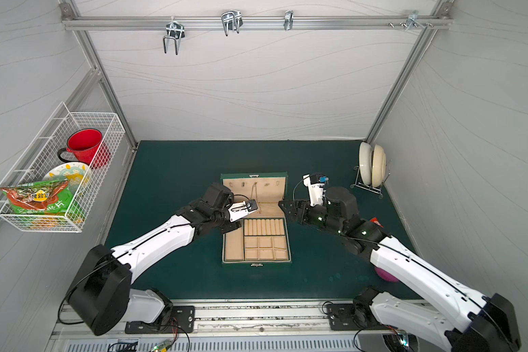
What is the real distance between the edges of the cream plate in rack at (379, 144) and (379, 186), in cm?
16.3
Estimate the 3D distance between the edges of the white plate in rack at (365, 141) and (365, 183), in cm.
17.4
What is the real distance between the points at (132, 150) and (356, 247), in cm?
109.9
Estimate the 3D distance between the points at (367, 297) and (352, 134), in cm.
78.2
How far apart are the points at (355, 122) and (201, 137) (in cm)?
75.2
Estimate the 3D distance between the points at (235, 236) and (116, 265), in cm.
47.7
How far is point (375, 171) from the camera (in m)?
0.942
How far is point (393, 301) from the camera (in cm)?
60.9
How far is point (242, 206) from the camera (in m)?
0.720
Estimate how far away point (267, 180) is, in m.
0.871
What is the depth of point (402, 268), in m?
0.494
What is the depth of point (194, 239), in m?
0.610
